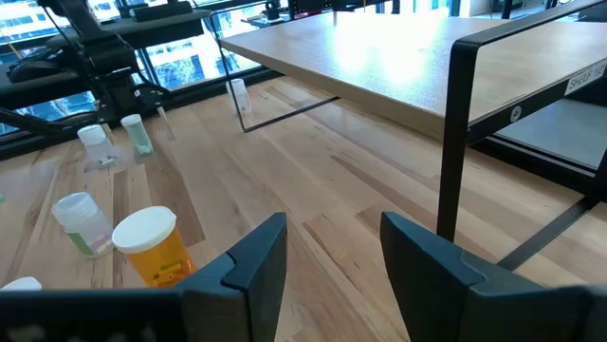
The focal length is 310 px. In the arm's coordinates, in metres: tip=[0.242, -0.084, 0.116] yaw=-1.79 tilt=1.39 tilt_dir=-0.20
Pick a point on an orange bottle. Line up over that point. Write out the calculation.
Orange bottle: pixel (152, 244)
Where the gripper would land: below the image
Error right in the image ~ -0.135 m
Error up in the image ~ 0.078 m
Image right, in the arm's axes = (cos(yaw), sin(yaw)) = (cos(-1.79), sin(-1.79)) = (-0.217, -0.976)
Image up, in the arm's axes = (-sin(yaw), cos(yaw)) = (0.976, -0.217)
Move = error right * image right + error up * image up = -0.135 * (-0.217, -0.976) + 0.078 * (0.976, -0.217) = (0.105, 0.115) m
Target = tip + move = (0.242, -0.084) + (0.105, 0.115) = (0.347, 0.031) m
Distance to move = sqrt(0.105**2 + 0.115**2) = 0.156 m
Lined up before moving (within 0.02 m)? 0.156 >= 0.02, so no
